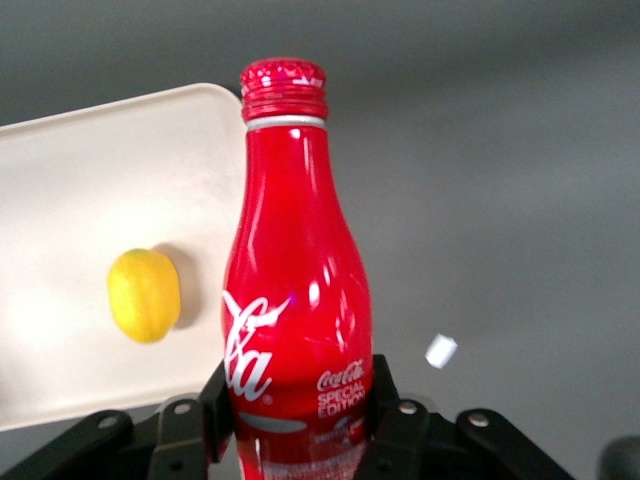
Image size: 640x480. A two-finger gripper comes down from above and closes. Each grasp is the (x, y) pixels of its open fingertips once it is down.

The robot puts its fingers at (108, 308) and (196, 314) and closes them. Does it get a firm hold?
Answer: Yes

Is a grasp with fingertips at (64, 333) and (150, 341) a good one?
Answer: No

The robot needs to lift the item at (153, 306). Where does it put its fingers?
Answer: [[100, 295], [201, 287]]

